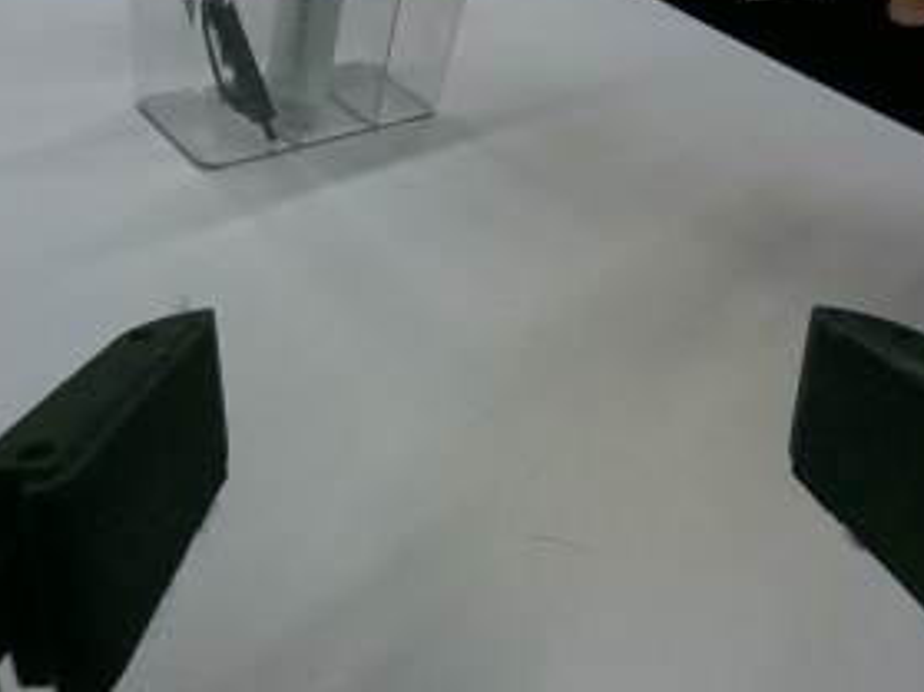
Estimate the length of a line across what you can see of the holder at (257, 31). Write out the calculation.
Actual size ≈ 13.2 cm
Opposite edges: (134, 31), (455, 31)
Apparent size = 455 − 134 = 321 px
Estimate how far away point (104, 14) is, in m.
0.352
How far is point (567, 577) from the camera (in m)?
0.181
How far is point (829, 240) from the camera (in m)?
0.352
